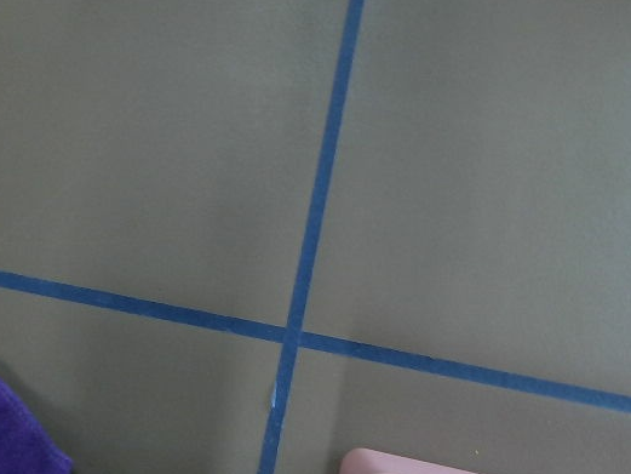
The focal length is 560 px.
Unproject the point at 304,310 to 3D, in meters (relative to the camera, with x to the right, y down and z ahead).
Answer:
(-0.007, 0.047, 0.357)

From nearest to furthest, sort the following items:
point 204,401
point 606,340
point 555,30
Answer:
point 204,401 → point 606,340 → point 555,30

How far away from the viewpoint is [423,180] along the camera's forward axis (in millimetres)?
376

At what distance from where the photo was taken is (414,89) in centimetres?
38.6

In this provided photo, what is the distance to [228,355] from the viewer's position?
34.9 cm

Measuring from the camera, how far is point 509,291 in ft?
1.21

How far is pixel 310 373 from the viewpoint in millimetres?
351

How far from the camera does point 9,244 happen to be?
13.79 inches

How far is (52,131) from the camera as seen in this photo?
14.30 inches

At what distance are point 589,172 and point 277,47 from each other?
0.23m

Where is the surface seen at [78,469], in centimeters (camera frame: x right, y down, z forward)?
(-14.4, 14.2, 33.4)

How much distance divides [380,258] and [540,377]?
0.414ft

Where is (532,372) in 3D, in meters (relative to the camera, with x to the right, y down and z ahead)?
(0.138, 0.087, 0.361)

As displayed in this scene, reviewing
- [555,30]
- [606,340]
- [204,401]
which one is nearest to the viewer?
[204,401]

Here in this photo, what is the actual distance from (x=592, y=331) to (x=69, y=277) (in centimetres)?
33.8

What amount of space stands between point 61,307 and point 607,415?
13.89 inches

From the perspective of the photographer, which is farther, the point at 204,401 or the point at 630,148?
the point at 630,148

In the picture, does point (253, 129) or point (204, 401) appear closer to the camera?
point (204, 401)

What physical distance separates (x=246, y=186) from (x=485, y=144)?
0.535ft

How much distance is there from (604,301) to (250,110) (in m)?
0.27

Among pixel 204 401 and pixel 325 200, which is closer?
pixel 204 401

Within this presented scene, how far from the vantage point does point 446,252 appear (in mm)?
370

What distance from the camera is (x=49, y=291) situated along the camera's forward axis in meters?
0.35
